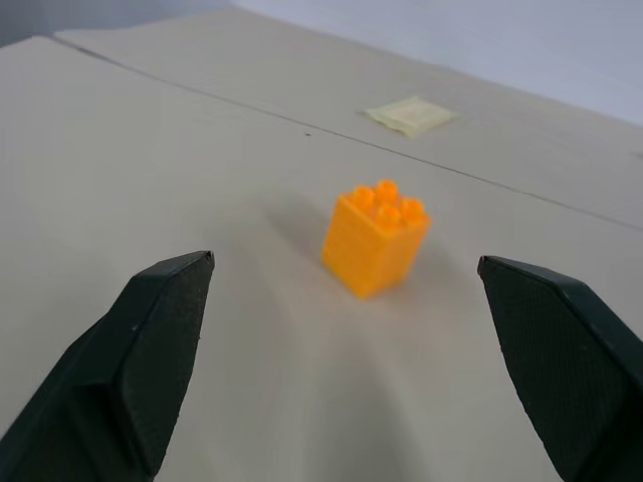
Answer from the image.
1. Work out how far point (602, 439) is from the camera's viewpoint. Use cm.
It's 6.0 cm away.
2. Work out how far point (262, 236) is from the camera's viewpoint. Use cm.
It's 18.7 cm away.
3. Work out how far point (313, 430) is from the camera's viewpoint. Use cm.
It's 11.8 cm away.
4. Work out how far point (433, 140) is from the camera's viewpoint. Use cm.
It's 33.7 cm away.
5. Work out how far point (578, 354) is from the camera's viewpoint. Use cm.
It's 6.6 cm away.
